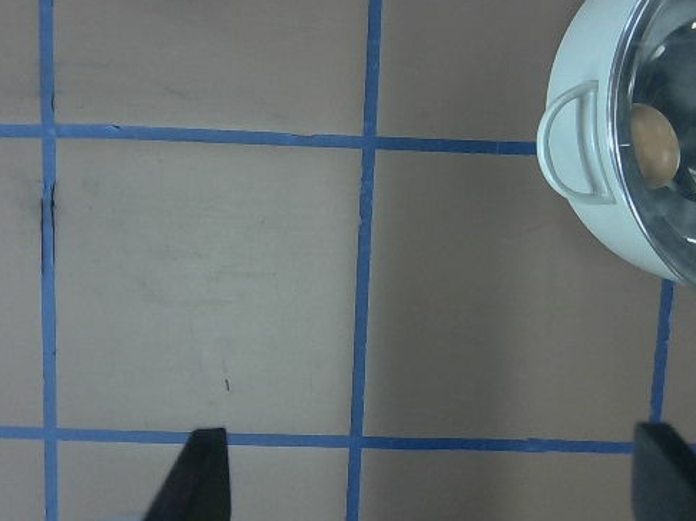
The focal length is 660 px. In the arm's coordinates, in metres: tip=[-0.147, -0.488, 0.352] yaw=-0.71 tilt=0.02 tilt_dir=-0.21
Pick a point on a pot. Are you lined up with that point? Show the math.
Pot: at (682, 132)
Going straight down, the gripper lands at: (379, 234)
Gap right in the image ≈ 0.216 m
Gap up in the image ≈ 0.077 m
Image right, in the arm's axes = (cos(yaw), sin(yaw)) = (cos(-0.71), sin(-0.71)) = (0.758, -0.652)
Image up, in the arm's axes = (-sin(yaw), cos(yaw)) = (0.652, 0.758)
Move = gap right × image right + gap up × image up = 0.216 × (0.758, -0.652) + 0.077 × (0.652, 0.758) = (0.214, -0.082) m
Target = tip + move = (-0.147, -0.488) + (0.214, -0.082) = (0.067, -0.570) m
Distance to move = √(0.214² + (-0.082)²) = 0.229 m
Lined up (within 0.02 m)? 0.229 ≥ 0.02, so no
